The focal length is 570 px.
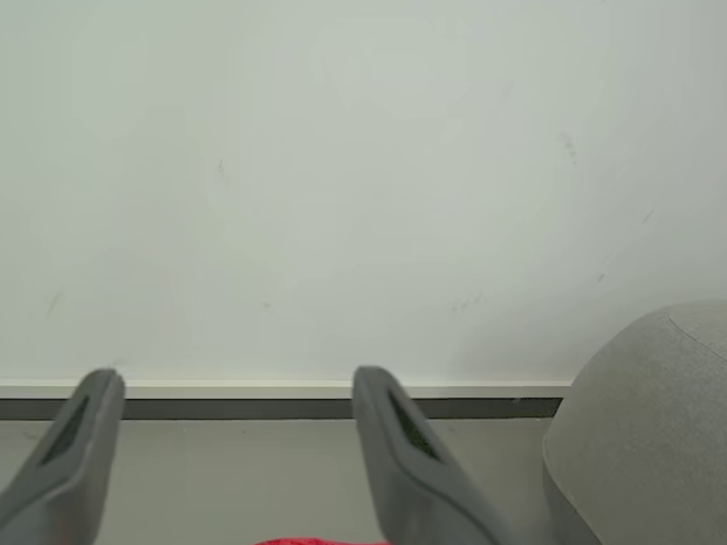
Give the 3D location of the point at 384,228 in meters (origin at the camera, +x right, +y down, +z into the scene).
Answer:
(0.024, -0.056, 0.775)

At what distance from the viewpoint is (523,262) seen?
86.4 centimetres

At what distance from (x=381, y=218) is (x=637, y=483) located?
401 millimetres

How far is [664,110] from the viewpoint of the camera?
2.696 ft

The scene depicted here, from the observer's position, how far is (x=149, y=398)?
759 mm

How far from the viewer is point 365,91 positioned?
27.20 inches

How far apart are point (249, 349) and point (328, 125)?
314 millimetres

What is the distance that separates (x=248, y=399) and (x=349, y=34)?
0.495 metres

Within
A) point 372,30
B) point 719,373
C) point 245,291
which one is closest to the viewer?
point 719,373

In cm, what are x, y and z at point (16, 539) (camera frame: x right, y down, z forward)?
(-4.2, 3.3, 6.0)

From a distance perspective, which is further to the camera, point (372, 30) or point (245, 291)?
point (245, 291)

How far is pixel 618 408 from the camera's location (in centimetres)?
64.4

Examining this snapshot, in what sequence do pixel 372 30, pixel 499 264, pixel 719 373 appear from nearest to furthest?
pixel 719 373, pixel 372 30, pixel 499 264

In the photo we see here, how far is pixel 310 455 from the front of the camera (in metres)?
0.804

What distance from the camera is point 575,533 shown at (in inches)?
27.25

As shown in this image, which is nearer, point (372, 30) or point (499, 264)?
point (372, 30)

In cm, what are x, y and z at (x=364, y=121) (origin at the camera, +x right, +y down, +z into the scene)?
(-0.2, -17.5, 70.5)

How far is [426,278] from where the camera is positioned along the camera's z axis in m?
0.827

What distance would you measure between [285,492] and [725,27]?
0.771m

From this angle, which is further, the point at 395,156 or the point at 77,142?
the point at 395,156

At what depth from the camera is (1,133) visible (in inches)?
22.54

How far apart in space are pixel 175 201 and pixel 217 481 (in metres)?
0.368

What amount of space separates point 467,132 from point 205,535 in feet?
1.894
